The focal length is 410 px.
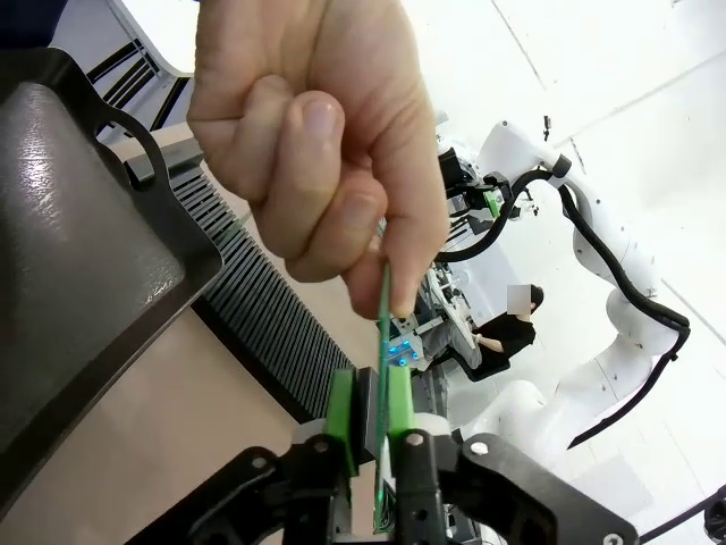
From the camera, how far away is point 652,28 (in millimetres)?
2843

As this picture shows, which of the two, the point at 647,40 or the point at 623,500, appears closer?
the point at 623,500

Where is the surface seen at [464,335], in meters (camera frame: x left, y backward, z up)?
(-0.704, -2.789, -0.396)

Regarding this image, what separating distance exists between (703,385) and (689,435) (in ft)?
1.31

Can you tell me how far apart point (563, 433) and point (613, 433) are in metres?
2.49

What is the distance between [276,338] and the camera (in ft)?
1.67

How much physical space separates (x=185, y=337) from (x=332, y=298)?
40.4 cm

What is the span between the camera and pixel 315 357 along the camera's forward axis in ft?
1.88

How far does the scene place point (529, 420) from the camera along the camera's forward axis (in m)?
0.74

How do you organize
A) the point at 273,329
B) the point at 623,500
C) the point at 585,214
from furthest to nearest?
the point at 623,500 > the point at 585,214 > the point at 273,329

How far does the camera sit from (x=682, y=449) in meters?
2.01

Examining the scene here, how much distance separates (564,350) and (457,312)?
1.81m

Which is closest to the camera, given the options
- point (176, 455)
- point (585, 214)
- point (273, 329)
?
point (176, 455)

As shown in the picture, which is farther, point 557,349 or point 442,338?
point 557,349

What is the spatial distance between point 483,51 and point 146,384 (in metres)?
3.91

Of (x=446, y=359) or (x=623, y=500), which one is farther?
(x=446, y=359)

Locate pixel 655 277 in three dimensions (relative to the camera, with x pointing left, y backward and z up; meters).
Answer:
(-0.526, -0.612, 0.002)

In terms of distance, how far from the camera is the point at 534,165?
2.048ft

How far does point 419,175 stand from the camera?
0.14m

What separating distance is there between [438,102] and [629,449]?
3337 millimetres

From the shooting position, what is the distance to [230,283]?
48.1 centimetres

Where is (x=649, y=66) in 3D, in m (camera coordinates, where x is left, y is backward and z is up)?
(-2.923, -3.067, 2.165)

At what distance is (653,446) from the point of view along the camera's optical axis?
220.2 centimetres
